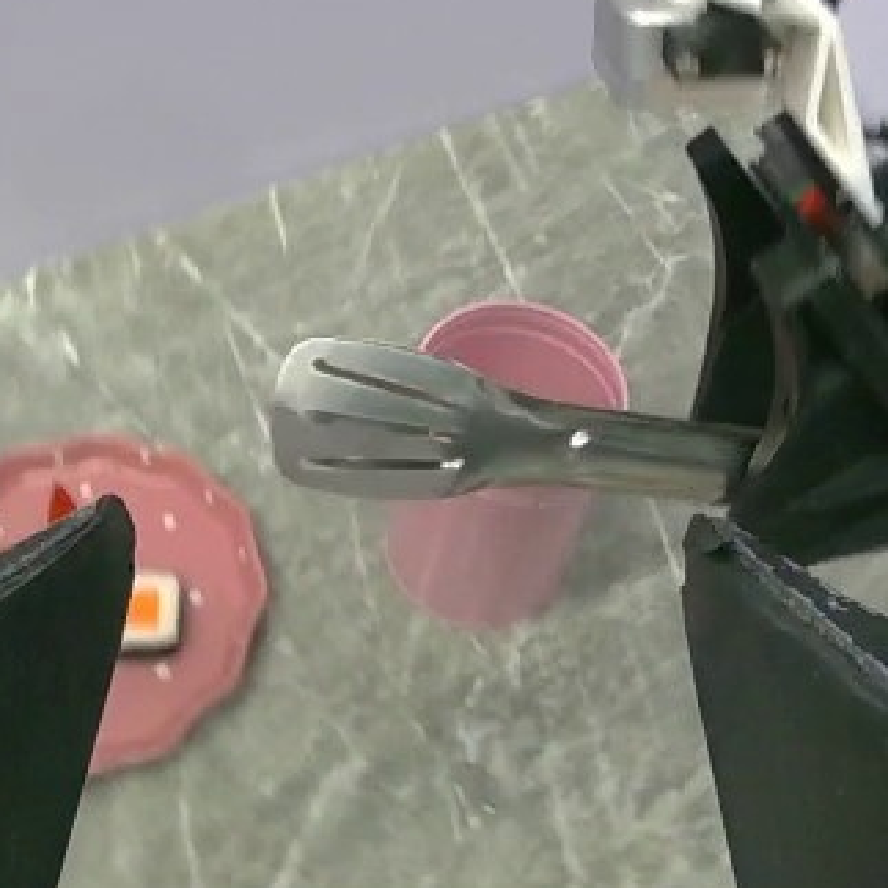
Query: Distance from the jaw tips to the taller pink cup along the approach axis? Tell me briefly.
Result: Around 206 mm forward.
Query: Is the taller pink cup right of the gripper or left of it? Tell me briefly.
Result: Right, as far as I can tell.
